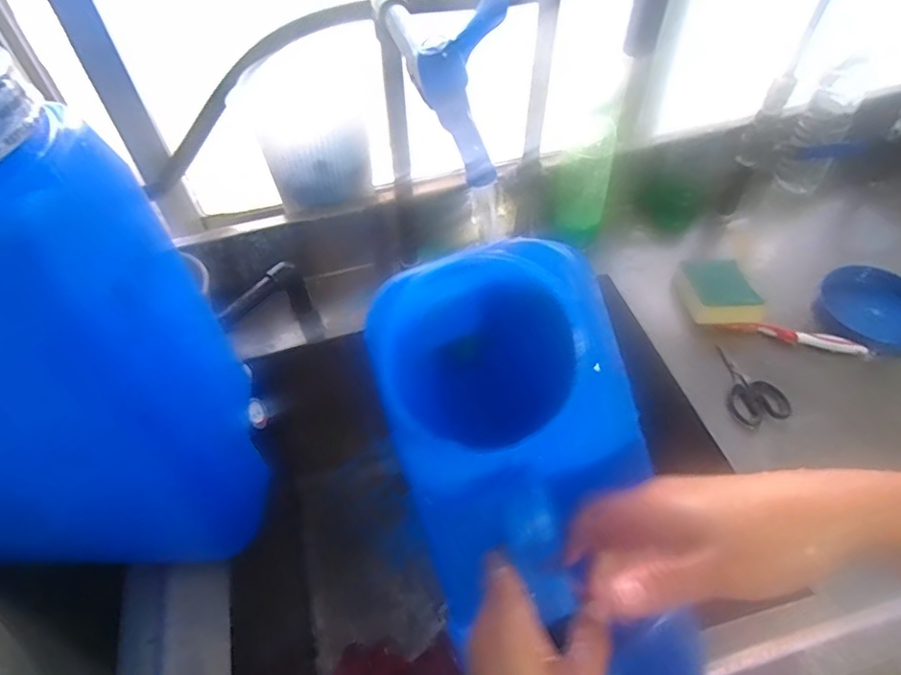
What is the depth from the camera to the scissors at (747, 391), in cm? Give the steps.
Opposite edges: (718, 355), (791, 406)
Actual span parallel to the image plane ≈ 10.2 cm
Apparent span = √((791 − 718)² + (406 − 355)²) = 89 px
Focal length ≈ 540 px
Distance = focal length × actual span / apparent span = 540 × 10.2 / 89 = 61.9 cm
